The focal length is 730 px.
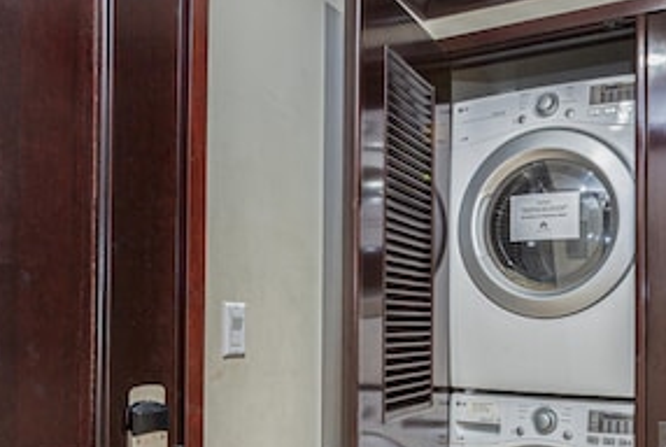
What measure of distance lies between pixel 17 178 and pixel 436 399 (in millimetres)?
1484

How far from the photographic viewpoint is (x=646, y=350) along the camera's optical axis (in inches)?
76.6

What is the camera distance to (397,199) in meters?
1.97

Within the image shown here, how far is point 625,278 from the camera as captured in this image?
2.04 metres

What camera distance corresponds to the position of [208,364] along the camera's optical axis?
147 cm

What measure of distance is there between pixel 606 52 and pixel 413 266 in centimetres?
96

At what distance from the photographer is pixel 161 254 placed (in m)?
1.38

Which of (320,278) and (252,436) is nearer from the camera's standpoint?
(252,436)

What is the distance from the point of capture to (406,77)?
6.75ft

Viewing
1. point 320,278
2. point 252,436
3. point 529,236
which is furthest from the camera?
point 529,236

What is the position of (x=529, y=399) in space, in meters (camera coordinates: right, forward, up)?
(0.61, 2.17, -0.54)

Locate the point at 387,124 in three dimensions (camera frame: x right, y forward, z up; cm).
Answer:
(15, 192, 24)

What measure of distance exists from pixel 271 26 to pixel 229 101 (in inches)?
10.2

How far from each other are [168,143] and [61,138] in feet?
0.76

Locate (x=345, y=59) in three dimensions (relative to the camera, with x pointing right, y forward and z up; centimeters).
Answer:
(4, 181, 38)

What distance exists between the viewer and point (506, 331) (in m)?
2.24

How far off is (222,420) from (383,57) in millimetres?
979

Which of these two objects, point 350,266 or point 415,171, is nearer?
point 350,266

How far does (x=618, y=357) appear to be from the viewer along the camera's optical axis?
2.04 metres

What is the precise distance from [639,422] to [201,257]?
1.30 meters

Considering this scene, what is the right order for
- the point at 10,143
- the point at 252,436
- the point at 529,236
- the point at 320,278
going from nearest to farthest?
1. the point at 10,143
2. the point at 252,436
3. the point at 320,278
4. the point at 529,236

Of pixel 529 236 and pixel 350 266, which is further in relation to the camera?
pixel 529 236

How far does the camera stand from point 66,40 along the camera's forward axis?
126 centimetres
